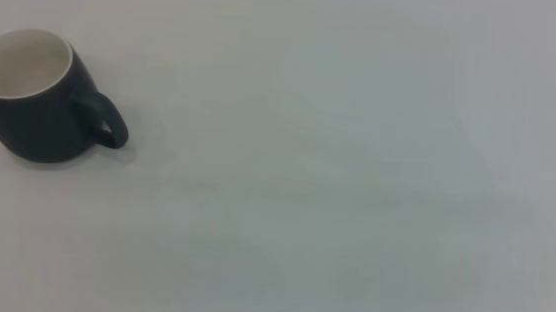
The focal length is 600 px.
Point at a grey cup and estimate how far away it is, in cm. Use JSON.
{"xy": [43, 101], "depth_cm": 49.0}
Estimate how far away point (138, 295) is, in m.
0.50
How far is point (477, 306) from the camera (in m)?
0.50
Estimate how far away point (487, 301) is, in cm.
50.0
